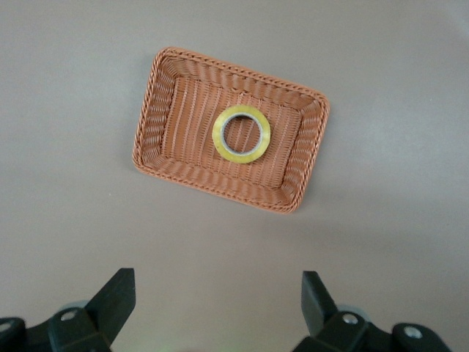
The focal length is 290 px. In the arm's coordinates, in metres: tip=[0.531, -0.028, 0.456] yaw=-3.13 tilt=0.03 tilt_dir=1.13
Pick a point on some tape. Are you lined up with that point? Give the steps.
Tape: at (235, 111)
Going straight down, the gripper lands at: (234, 186)
Gap right in the picture ≈ 0.006 m
Gap up in the picture ≈ 0.147 m
Picture right, in the arm's axes = (cos(yaw), sin(yaw)) = (cos(-3.13), sin(-3.13)) = (-1.000, -0.012)
Picture up, in the arm's axes = (-sin(yaw), cos(yaw)) = (0.012, -1.000)
Move = gap right × picture right + gap up × picture up = 0.006 × (-1.000, -0.012) + 0.147 × (0.012, -1.000) = (-0.004, -0.147) m
Target = tip + move = (0.531, -0.028) + (-0.004, -0.147) = (0.527, -0.175) m
Distance to move = √((-0.004)² + (-0.147)²) = 0.147 m
Lined up (within 0.02 m)? 0.147 ≥ 0.02, so no
